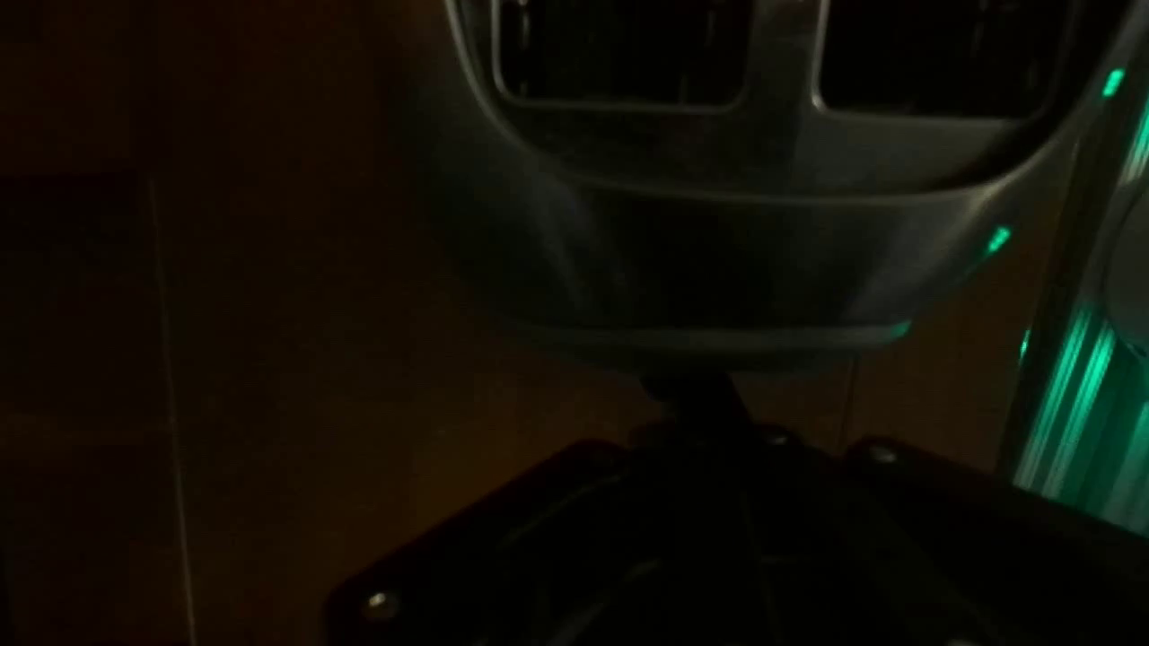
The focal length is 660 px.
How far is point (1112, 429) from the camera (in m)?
0.43
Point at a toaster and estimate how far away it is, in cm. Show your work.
Location: (771, 256)
Endpoints: (421, 184), (1035, 184)
Apparent size = 1035 − 421 = 614 px
Actual size ≈ 10.4 cm
Distance = focal length × actual size ÷ apparent size = 660 × 10.4 ÷ 614 = 11.2 cm
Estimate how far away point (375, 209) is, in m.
0.27
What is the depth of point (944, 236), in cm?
11.1
